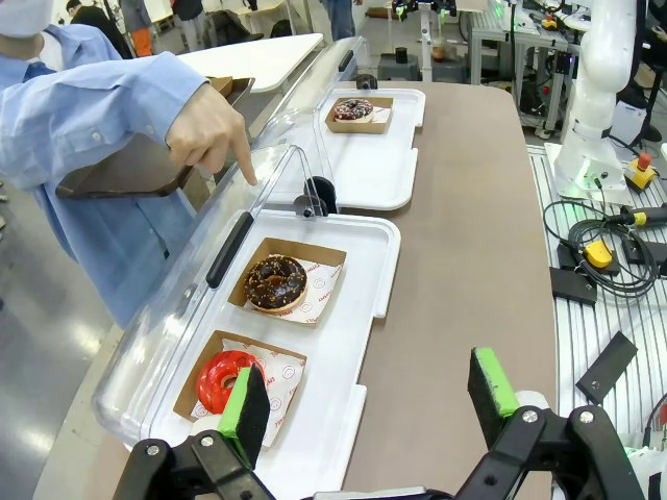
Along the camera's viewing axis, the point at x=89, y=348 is 159.8 cm out.
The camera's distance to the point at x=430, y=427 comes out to 40.8 cm.
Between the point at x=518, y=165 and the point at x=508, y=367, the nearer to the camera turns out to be the point at x=508, y=367.
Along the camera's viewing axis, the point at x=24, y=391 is 144.3 cm out.
